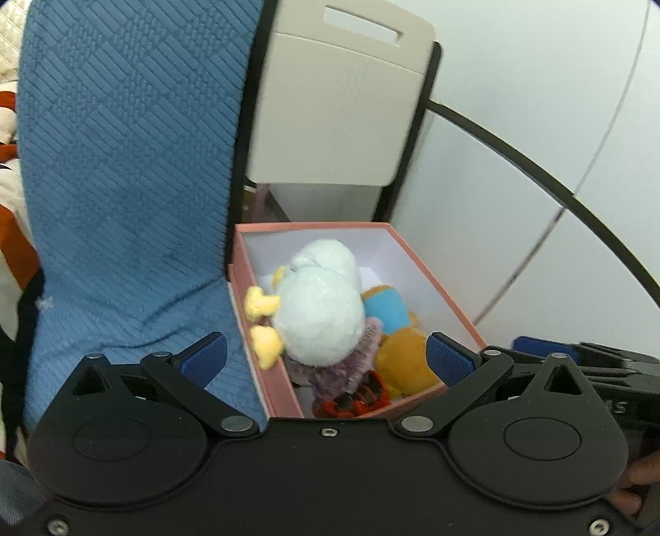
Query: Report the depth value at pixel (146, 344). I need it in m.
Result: About 0.438 m.
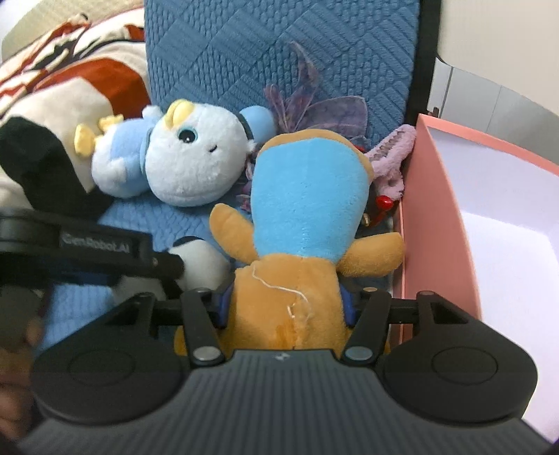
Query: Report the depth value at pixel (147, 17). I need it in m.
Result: About 0.238 m.
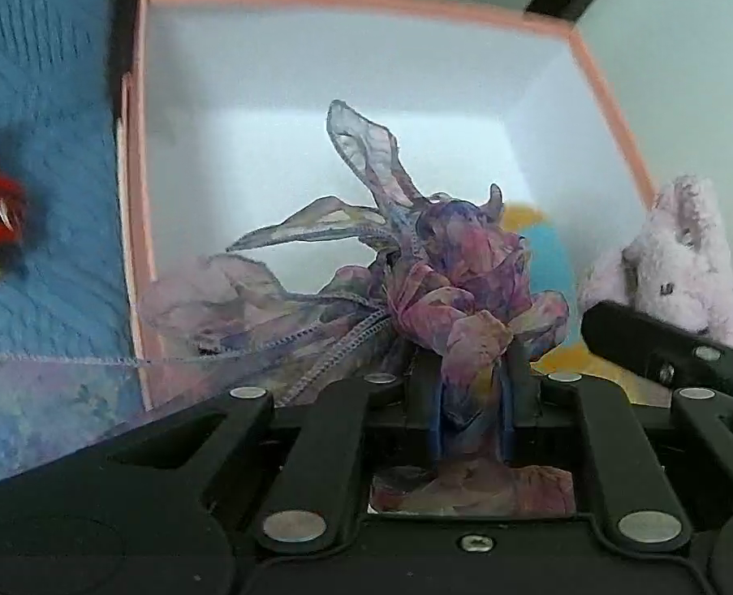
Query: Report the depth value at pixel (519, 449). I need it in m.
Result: About 0.098 m.
